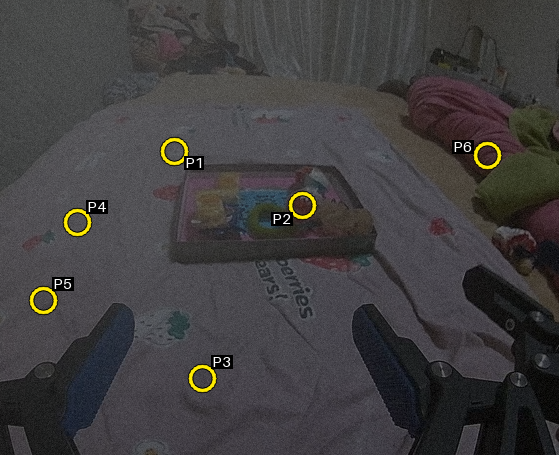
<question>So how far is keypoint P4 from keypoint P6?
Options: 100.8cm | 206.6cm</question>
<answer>100.8cm</answer>
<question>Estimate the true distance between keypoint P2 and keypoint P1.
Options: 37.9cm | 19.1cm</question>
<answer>37.9cm</answer>
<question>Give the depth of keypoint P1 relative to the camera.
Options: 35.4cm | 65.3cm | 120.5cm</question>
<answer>65.3cm</answer>
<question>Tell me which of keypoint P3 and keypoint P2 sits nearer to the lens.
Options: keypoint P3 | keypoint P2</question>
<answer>keypoint P3</answer>
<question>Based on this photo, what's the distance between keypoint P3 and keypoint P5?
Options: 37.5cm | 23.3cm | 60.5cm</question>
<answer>23.3cm</answer>
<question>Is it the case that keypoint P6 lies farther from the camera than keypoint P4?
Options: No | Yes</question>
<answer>Yes</answer>
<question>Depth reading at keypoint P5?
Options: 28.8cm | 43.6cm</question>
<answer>28.8cm</answer>
